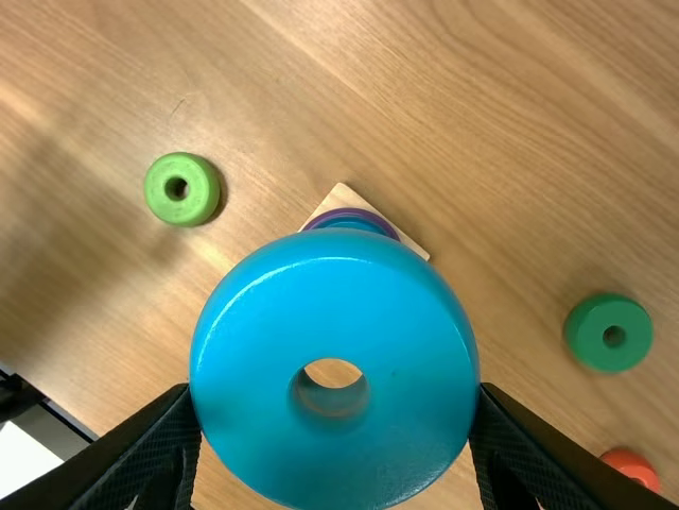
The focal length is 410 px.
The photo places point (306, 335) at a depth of 0.08m.
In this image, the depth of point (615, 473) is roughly 0.06m.
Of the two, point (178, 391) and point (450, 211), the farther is point (450, 211).
